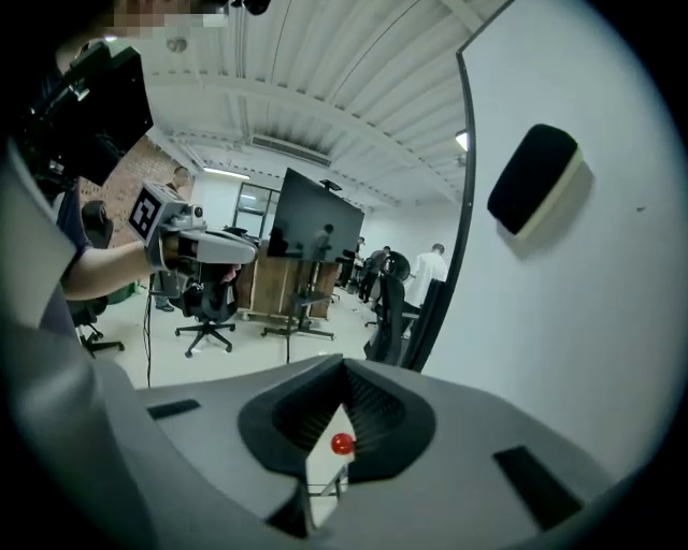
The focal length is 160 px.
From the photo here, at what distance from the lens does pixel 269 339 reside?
173.5cm

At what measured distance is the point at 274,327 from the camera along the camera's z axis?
200.1 cm

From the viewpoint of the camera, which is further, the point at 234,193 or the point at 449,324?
the point at 234,193

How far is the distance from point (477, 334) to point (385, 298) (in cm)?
112.9

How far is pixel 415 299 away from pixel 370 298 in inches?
86.63

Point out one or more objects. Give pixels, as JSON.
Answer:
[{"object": "red cap", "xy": [342, 443]}]

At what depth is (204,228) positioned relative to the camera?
215 mm

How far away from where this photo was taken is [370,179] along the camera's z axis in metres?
3.536

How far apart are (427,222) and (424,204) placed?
0.535m

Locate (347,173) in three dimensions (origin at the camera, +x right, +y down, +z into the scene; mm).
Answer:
(120, -2329, 3450)

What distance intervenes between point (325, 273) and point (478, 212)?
1.966 meters

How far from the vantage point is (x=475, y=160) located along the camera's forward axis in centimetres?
16.9

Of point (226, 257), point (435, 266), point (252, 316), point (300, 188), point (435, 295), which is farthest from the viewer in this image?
point (252, 316)

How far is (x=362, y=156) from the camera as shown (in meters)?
2.612

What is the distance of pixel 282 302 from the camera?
6.628ft

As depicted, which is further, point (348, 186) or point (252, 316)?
point (348, 186)

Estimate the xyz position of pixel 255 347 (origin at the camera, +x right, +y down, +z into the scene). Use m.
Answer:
(-0.943, 0.810, 1.541)

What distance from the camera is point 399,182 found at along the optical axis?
10.678 feet
